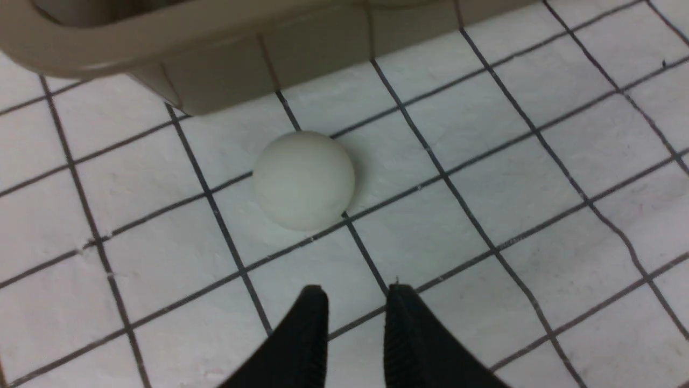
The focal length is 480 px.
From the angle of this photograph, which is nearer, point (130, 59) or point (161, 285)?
point (130, 59)

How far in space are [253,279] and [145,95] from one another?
106 millimetres

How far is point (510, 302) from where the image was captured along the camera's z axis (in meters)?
0.199

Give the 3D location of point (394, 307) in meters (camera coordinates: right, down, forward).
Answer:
(0.010, 0.023, 0.103)

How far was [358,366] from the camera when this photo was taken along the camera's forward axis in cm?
18.8

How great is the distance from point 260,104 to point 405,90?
71mm

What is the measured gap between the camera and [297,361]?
8.2 centimetres

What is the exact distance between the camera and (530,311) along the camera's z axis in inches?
7.78

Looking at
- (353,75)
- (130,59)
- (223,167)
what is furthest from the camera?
(353,75)

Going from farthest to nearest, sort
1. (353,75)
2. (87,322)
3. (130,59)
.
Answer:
(353,75), (87,322), (130,59)

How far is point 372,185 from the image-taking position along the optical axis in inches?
8.58

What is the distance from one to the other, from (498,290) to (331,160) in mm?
87

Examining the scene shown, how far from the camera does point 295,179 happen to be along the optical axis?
184 millimetres

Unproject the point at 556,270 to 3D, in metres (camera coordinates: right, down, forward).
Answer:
(0.088, 0.029, 0.204)

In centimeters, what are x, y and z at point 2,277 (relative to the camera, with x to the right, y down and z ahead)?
(-14.0, 3.1, 19.8)

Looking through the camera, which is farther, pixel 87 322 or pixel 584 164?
pixel 584 164

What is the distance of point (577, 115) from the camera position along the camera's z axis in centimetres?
23.4

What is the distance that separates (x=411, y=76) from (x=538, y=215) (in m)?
0.090

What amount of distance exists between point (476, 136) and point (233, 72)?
11.4 cm

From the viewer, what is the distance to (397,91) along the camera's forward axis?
238 mm

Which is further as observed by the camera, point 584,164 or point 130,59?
point 584,164

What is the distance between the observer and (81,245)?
0.670 ft
